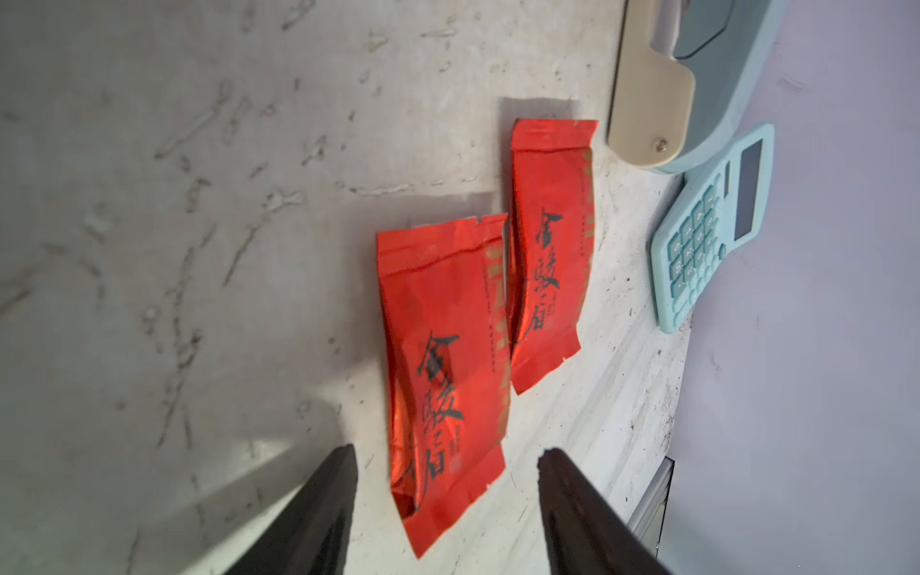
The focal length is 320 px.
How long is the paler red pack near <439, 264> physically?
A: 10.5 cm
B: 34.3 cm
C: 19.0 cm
A
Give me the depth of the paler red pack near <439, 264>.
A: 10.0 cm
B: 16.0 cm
A
